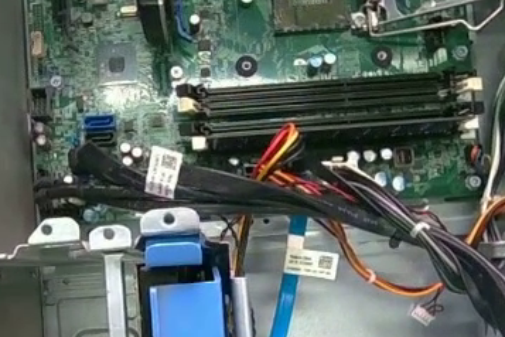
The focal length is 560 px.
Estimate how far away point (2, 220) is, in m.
0.236
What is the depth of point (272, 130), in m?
0.295
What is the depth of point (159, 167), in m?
0.232
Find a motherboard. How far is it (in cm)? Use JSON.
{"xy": [195, 24], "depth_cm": 30.2}
